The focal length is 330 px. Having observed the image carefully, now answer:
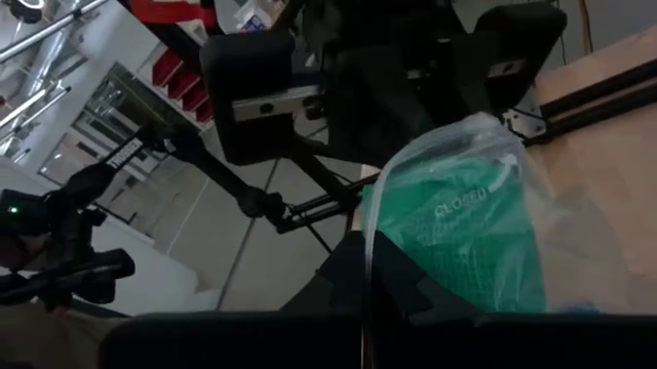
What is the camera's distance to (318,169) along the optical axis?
776 mm

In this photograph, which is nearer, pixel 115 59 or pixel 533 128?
pixel 533 128

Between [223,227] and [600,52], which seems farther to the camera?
[223,227]

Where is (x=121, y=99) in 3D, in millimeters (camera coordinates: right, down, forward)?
(-2951, -1226, 4672)

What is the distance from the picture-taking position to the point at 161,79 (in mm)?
4504

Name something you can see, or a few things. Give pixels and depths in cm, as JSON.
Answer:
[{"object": "teal bandage", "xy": [467, 246], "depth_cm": 10.8}]

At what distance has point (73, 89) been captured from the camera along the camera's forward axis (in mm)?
4372

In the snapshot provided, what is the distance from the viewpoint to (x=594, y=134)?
53.8cm

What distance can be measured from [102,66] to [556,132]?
5.451 metres

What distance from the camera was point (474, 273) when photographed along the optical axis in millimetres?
107

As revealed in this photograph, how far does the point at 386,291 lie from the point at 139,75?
18.445 feet

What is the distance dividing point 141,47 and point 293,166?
3242 millimetres

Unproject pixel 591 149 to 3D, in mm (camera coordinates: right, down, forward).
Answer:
(417, -60, 525)

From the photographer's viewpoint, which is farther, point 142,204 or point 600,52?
point 142,204

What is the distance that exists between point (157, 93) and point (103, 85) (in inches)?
26.44

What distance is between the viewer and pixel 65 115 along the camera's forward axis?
4.373 metres

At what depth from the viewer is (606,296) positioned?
1.316 ft

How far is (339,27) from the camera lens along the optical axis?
0.161m
